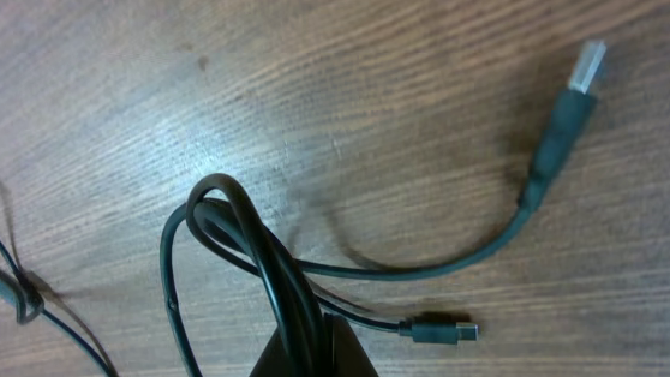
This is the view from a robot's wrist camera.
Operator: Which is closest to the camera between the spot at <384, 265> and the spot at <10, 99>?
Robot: the spot at <384, 265>
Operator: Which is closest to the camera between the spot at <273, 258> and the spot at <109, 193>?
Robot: the spot at <273, 258>
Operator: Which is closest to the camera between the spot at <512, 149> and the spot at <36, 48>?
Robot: the spot at <512, 149>
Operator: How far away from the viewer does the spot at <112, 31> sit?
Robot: about 18.6 centimeters
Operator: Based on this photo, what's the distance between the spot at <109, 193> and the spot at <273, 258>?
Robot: about 16.3 centimeters
